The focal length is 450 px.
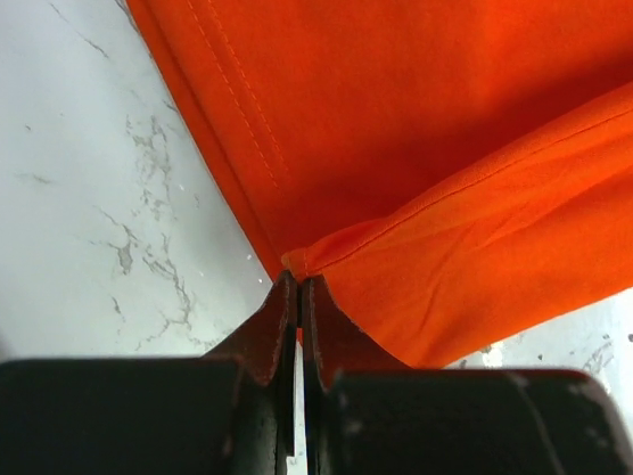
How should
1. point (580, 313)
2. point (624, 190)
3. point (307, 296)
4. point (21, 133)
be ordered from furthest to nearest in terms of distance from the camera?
1. point (580, 313)
2. point (624, 190)
3. point (21, 133)
4. point (307, 296)

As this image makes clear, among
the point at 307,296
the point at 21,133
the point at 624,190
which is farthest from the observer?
the point at 624,190

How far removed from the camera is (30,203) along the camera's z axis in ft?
0.503

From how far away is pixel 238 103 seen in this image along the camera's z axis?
147 mm

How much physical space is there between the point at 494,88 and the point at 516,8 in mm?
26

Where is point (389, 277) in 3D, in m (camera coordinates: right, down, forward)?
(0.027, 0.015, 0.166)

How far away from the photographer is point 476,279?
176 millimetres

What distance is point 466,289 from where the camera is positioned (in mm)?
177

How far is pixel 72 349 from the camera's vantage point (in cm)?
17.9

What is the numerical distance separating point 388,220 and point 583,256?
0.087m

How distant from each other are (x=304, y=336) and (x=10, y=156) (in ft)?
0.403

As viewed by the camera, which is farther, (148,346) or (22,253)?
(148,346)

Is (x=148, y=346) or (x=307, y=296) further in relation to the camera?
(x=148, y=346)

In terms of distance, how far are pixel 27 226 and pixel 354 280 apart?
0.119 m

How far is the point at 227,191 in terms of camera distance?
158 millimetres

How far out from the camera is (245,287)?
0.175 m

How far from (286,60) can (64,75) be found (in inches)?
2.81

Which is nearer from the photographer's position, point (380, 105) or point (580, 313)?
point (380, 105)

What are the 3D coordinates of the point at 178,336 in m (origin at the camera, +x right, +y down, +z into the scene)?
(-0.056, 0.040, 0.181)

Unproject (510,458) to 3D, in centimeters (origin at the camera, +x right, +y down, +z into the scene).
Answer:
(1.3, 1.5, 3.1)

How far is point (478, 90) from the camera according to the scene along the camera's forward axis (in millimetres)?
155

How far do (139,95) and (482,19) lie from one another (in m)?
0.115

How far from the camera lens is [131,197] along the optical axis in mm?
156
